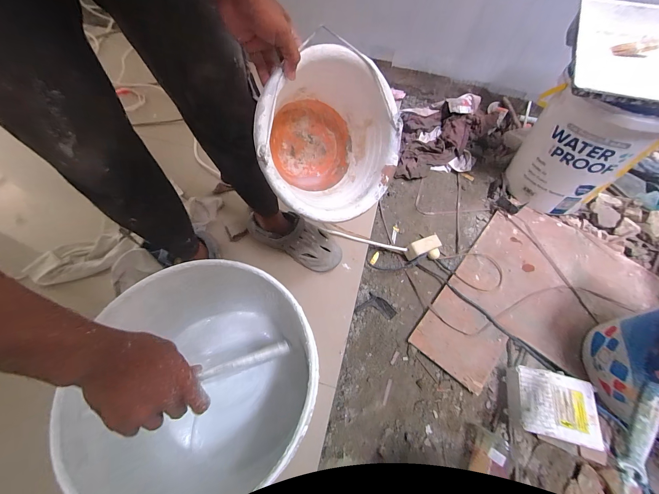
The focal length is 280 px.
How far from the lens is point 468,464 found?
605 mm

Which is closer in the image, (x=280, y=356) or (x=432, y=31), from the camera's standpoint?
(x=280, y=356)

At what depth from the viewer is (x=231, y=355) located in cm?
54.2

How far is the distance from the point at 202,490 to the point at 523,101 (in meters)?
1.553

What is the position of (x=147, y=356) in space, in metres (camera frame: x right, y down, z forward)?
(-0.181, 0.108, 0.275)

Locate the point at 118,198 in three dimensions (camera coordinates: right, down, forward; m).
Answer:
(-0.340, -0.078, 0.446)

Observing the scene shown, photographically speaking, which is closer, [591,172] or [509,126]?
[591,172]

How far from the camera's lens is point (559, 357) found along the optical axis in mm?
697

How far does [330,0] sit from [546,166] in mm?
962

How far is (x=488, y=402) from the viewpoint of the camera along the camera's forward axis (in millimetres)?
672

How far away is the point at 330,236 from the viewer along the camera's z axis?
776mm

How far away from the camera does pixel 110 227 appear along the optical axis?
2.581ft

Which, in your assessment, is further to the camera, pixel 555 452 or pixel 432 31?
pixel 432 31

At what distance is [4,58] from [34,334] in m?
0.304

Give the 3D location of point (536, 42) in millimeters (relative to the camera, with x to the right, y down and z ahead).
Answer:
(714, -708, 955)

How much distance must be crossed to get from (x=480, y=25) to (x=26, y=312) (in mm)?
1324

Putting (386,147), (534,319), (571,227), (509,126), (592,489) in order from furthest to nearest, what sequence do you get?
1. (509,126)
2. (571,227)
3. (534,319)
4. (592,489)
5. (386,147)

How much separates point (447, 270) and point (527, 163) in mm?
475

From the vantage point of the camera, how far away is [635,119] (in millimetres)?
696

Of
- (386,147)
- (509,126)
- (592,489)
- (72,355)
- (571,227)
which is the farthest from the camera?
(509,126)

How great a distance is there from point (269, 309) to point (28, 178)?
1.237 m

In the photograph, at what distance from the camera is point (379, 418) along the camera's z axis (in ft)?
2.107

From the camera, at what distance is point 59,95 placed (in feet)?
1.090
